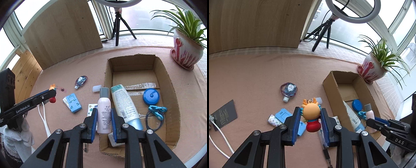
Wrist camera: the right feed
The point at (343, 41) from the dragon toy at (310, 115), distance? 28.0 inches
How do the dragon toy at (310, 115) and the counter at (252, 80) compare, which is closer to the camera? the dragon toy
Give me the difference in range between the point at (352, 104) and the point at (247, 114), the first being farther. 5.4 inches
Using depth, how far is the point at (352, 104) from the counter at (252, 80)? 13.8 inches
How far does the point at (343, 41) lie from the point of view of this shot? 25.4 inches
